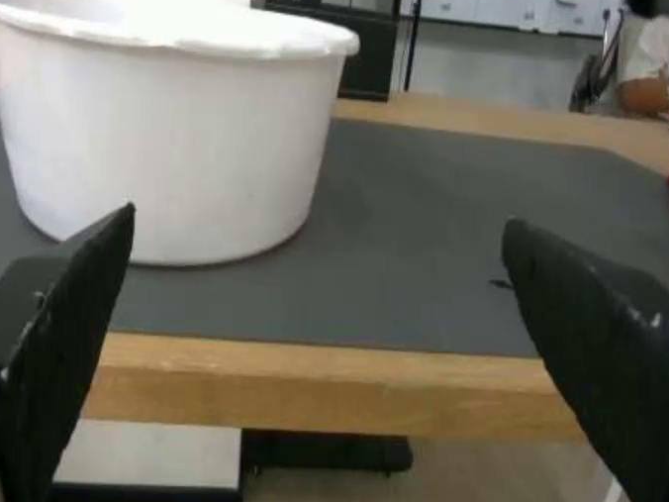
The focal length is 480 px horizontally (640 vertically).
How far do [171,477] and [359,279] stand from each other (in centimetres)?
101.7

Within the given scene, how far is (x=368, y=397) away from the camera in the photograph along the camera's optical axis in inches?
8.98

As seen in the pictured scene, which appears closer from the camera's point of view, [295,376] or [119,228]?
[119,228]

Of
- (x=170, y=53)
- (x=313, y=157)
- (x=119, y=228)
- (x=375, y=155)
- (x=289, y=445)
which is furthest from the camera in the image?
(x=289, y=445)

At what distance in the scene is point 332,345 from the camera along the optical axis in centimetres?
23.4

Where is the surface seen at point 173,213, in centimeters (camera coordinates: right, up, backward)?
(-8.2, 1.4, -23.7)

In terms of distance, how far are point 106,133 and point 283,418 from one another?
13.0cm

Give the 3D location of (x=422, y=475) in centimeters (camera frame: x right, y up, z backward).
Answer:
(24.0, -46.8, -138.2)

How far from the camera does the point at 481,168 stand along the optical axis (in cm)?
50.0

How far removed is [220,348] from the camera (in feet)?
0.723

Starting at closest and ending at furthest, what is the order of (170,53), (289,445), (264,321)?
(170,53)
(264,321)
(289,445)

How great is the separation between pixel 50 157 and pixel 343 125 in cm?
38.7

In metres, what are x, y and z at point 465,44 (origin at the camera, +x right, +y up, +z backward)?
(0.829, 0.992, -3.148)

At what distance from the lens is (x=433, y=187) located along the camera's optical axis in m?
0.434

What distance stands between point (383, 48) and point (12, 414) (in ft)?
2.238

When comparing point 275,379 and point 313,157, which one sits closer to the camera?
point 275,379

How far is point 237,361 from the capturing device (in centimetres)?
21.6

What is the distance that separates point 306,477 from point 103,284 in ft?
4.192

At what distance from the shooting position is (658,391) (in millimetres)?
81

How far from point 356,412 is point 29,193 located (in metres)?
0.194

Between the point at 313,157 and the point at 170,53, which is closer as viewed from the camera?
the point at 170,53

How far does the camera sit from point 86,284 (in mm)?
98

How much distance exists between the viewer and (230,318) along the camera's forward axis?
0.236 m
